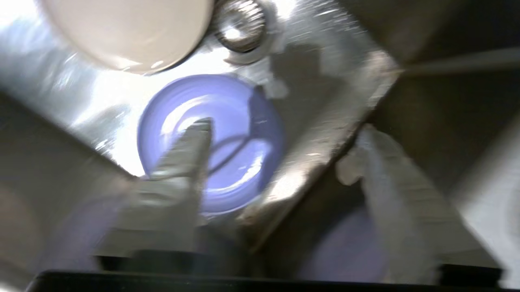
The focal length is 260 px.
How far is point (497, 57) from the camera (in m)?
0.250
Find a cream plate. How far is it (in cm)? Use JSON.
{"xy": [130, 28], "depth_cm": 32.8}
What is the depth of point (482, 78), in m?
0.258
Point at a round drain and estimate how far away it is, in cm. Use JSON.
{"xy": [240, 24], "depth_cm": 37.1}
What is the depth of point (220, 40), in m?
0.370
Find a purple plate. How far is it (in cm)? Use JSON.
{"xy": [230, 127], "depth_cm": 37.2}
